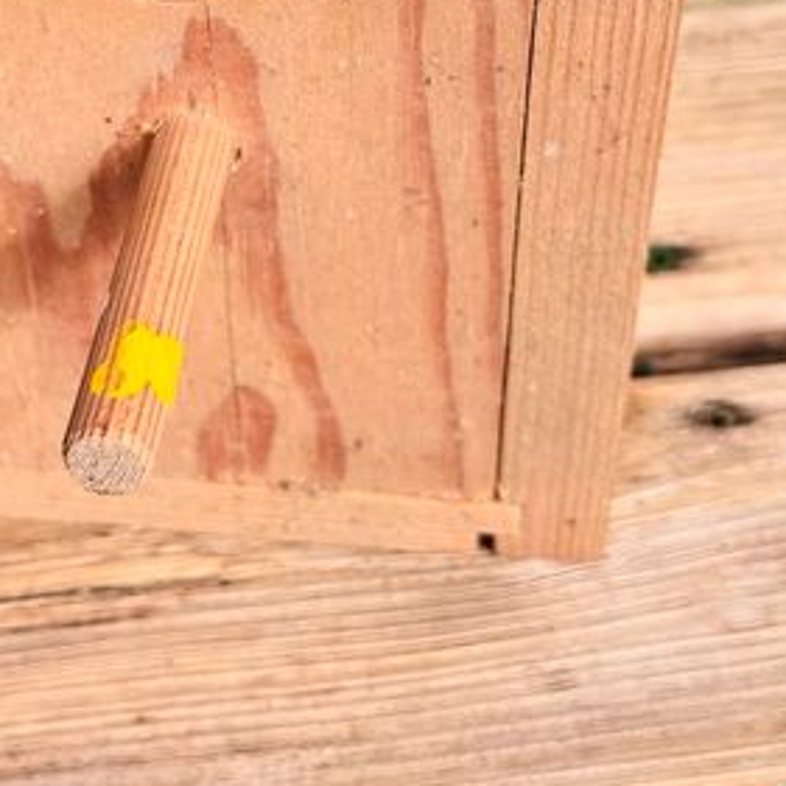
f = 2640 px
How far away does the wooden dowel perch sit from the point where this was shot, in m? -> 0.321 meters
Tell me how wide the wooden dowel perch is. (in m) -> 0.010 meters
